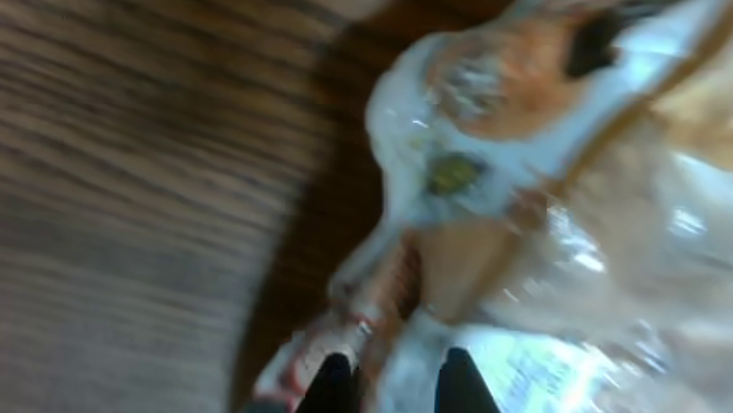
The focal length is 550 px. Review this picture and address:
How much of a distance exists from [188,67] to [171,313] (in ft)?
0.18

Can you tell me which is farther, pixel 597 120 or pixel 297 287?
pixel 297 287

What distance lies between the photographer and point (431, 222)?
105 mm

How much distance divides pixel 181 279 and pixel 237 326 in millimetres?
16

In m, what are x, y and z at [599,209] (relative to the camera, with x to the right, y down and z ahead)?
(0.047, 0.000, 0.108)

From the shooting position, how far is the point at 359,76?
105mm

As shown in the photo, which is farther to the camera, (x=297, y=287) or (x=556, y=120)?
(x=297, y=287)

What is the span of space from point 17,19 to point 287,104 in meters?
0.05

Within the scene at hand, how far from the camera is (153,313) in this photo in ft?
0.40

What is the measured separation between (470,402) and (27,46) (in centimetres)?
9.6

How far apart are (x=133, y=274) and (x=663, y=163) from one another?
11.3 centimetres

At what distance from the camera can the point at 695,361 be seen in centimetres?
13.0

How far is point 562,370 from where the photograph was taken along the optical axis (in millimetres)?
117

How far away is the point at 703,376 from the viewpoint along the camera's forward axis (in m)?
0.13

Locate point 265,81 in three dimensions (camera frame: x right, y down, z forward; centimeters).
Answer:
(-1.9, -2.4, 10.4)

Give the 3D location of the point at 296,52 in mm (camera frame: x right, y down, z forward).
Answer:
(-13, -29, 102)

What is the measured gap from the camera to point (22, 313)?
0.392 ft

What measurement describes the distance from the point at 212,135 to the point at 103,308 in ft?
0.15

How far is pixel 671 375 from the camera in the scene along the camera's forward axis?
5.13 inches

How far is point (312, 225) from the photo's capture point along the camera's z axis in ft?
0.38
